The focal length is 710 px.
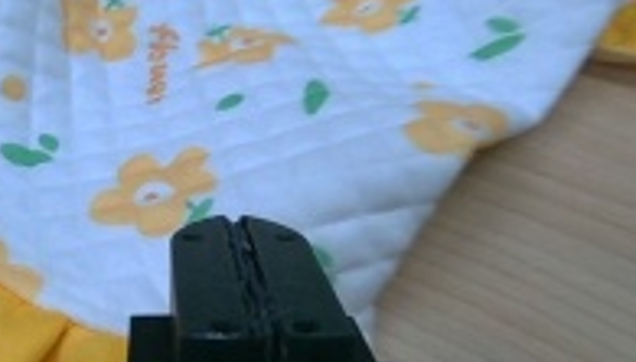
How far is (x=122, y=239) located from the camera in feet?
0.49

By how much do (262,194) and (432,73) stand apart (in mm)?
69

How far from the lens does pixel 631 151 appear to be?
7.89 inches

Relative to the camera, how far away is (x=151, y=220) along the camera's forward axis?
154mm

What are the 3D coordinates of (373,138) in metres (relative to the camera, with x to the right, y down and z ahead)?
(0.012, -0.009, 0.168)

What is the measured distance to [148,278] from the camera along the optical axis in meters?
0.14

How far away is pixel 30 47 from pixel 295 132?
3.15 inches

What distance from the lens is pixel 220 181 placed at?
16.2cm

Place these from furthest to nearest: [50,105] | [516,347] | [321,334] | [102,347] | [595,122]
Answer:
[595,122] → [50,105] → [516,347] → [102,347] → [321,334]

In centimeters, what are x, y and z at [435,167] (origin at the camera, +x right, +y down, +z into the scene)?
(2.4, -0.3, 16.2)

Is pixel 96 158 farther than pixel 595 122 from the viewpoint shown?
No

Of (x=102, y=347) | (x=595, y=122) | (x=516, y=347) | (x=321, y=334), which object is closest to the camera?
(x=321, y=334)

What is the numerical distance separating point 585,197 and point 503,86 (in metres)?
0.03

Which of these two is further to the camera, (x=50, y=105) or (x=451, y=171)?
(x=50, y=105)

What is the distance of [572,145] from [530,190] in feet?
0.07

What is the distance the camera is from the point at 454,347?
0.523ft

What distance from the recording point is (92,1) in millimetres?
217

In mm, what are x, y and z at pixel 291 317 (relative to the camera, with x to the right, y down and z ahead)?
(-3, 16, 82)

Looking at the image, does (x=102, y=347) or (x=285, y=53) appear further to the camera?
(x=285, y=53)

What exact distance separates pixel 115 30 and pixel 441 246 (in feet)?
0.37

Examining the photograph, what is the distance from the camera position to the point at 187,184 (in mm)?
162

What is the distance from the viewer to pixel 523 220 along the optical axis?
0.604 feet
